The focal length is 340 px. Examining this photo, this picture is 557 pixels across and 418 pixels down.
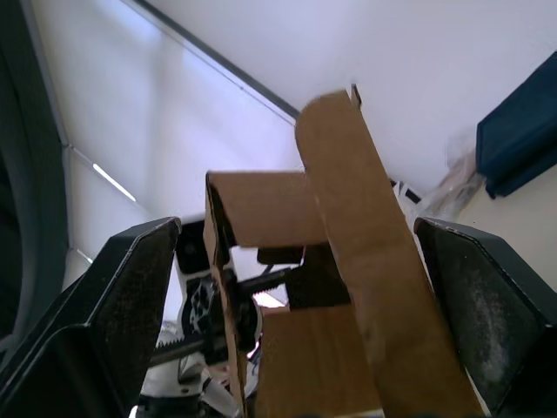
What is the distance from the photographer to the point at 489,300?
0.07m

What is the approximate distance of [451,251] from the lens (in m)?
0.08

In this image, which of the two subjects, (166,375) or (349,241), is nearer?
(349,241)

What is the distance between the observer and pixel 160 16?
1.14 meters

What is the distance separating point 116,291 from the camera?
0.208 feet

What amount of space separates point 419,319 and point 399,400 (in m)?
0.02

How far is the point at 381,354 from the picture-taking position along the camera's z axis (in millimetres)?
77

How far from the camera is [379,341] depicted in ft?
0.25

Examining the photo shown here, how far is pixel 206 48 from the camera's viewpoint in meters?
1.10

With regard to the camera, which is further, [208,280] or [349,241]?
[208,280]

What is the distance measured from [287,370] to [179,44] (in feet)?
4.07

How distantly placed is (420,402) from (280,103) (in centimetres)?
102.9

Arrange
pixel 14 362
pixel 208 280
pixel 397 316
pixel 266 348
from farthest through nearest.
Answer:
pixel 208 280, pixel 266 348, pixel 397 316, pixel 14 362

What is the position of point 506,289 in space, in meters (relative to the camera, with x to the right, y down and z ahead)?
(0.043, 0.016, 0.063)

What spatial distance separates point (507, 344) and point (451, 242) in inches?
0.98

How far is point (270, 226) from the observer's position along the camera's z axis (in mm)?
146

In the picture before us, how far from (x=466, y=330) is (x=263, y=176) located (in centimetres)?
10.0

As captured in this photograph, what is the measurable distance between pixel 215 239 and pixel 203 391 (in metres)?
0.24

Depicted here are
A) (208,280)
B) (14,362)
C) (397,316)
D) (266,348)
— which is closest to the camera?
(14,362)

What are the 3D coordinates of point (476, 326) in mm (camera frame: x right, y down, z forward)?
(43, 27, 73)

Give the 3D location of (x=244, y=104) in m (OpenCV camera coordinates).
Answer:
(-0.113, -0.331, 1.121)

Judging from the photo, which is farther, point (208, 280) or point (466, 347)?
point (208, 280)

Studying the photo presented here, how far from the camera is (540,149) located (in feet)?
1.45
